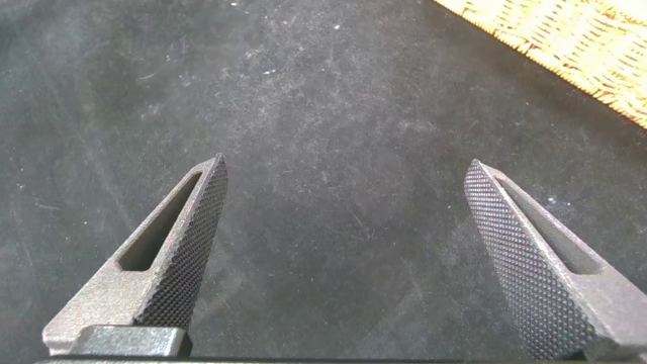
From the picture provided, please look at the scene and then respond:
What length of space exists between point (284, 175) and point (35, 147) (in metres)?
0.249

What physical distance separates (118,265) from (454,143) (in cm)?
22.3

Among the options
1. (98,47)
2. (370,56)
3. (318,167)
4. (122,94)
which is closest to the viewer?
(318,167)

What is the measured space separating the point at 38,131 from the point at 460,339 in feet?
1.318

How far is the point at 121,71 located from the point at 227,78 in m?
0.118

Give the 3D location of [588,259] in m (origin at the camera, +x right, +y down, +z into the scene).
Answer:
(0.068, 0.019, 0.083)

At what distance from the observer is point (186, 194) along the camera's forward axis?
109 mm

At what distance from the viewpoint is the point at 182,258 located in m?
0.091

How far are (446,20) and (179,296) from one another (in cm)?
29.2

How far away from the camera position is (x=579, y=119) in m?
0.230

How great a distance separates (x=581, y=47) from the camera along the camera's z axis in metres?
0.218

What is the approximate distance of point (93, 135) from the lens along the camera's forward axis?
0.984ft

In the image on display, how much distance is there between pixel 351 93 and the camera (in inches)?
10.59

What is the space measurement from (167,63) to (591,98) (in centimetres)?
35.9

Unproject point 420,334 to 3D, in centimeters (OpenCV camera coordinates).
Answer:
(6.1, 9.2, 20.2)

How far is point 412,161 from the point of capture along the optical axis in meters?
0.241

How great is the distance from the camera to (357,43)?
0.933 ft

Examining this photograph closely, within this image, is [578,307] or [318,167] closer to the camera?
[578,307]

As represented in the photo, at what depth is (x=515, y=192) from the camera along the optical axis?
10.5 centimetres

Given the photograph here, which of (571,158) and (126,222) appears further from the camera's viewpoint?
(126,222)

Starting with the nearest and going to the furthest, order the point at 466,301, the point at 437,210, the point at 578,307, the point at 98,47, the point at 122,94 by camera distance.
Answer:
the point at 578,307, the point at 466,301, the point at 437,210, the point at 122,94, the point at 98,47

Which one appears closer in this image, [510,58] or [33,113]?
[510,58]

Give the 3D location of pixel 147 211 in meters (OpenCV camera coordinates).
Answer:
(-0.140, 0.021, 0.263)
